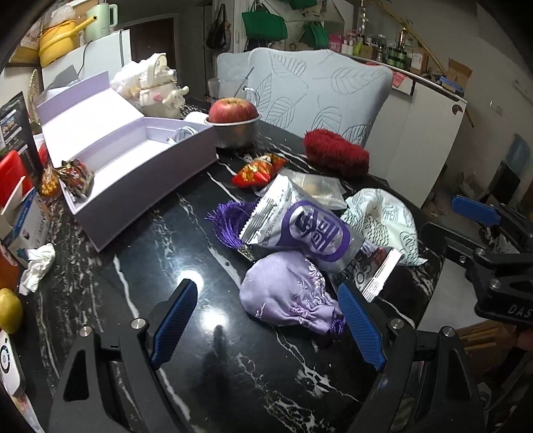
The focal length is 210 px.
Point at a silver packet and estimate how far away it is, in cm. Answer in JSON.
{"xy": [287, 218], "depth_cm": 15.1}
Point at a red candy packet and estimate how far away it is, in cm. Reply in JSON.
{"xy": [262, 170], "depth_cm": 22.8}
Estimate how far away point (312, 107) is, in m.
0.44
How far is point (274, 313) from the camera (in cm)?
12.4
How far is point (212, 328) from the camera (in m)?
0.14
